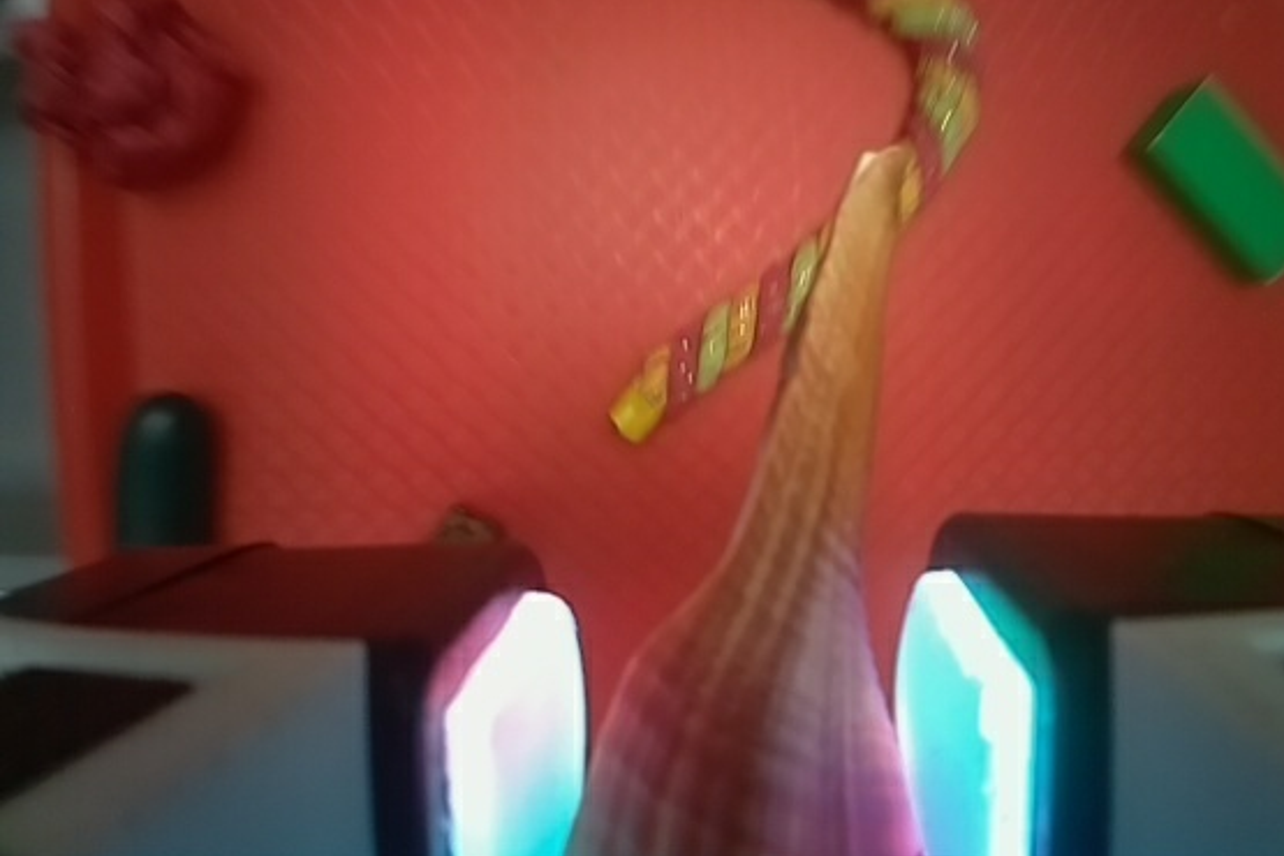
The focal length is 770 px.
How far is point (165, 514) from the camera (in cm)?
19.9
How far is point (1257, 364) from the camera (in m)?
0.25
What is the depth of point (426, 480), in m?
0.22
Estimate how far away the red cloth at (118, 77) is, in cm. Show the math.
True size ≈ 4.9 cm
Endpoints: (65, 24), (206, 164)
Size in pixels = √((206 - 65)² + (164 - 24)²) = 199 px
Distance from the camera = focal length · true size / size in pixels = 770 · 4.9 / 199 = 19.0 cm
